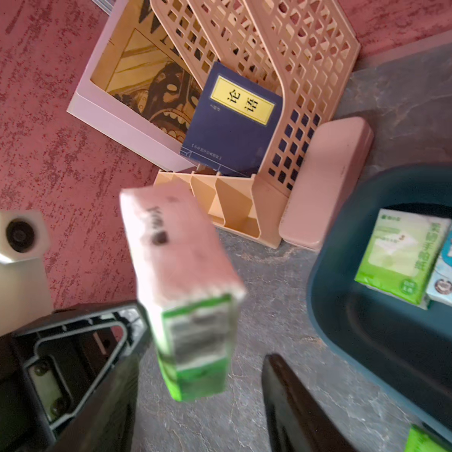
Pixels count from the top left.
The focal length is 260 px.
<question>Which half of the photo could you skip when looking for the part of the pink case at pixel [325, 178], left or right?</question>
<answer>left</answer>
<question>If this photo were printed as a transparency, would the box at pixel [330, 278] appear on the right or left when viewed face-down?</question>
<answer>left</answer>
